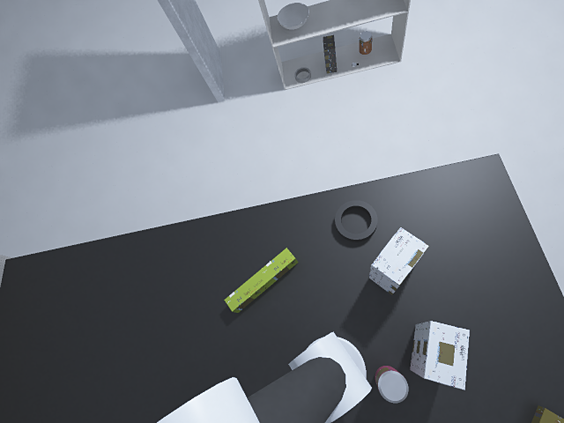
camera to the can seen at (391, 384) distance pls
Around 23.8 inches
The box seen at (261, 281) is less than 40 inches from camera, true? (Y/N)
Y
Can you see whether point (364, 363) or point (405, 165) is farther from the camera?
Point (405, 165)
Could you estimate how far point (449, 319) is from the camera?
Around 29.1 inches
